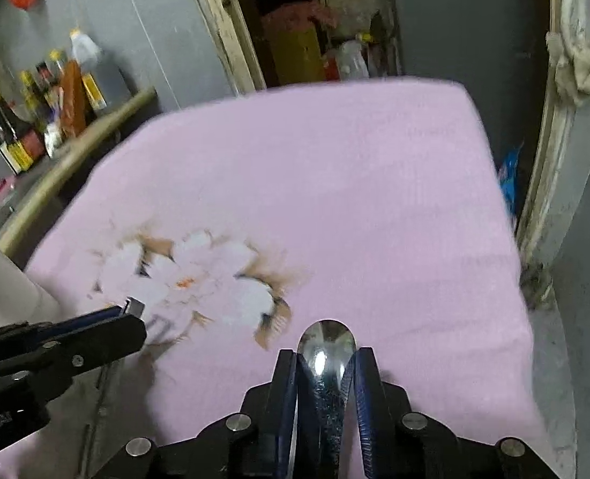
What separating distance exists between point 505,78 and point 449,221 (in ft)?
3.26

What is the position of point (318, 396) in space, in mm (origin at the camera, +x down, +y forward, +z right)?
(59, 114, 8)

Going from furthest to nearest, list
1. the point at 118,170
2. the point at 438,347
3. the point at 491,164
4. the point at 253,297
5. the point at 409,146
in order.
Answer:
the point at 118,170 > the point at 409,146 > the point at 491,164 > the point at 253,297 > the point at 438,347

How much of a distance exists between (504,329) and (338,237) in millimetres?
107

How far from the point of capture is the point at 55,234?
31.4 cm

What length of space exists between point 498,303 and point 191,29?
0.74 m

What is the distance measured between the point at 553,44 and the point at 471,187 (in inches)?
20.69

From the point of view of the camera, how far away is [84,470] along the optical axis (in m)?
0.12

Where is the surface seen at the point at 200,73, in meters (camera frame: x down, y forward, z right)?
(-0.382, 0.664, -0.220)

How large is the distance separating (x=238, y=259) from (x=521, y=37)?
107.6 centimetres

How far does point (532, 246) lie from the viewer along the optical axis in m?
0.80

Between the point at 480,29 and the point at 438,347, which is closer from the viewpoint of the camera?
the point at 438,347

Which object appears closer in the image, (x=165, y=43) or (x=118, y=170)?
(x=118, y=170)

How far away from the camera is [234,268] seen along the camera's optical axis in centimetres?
20.0

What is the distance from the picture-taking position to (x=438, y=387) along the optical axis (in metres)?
0.12

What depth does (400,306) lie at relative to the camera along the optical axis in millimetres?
152

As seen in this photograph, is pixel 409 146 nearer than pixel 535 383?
Yes

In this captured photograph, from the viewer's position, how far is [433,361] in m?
0.13

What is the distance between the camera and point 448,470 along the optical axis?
53 mm

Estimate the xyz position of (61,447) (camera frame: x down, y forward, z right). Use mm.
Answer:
(119, 133, -148)

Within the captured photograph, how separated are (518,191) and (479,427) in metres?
0.99

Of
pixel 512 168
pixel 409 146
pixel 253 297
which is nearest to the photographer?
pixel 253 297

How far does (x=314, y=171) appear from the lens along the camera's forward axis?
9.66 inches
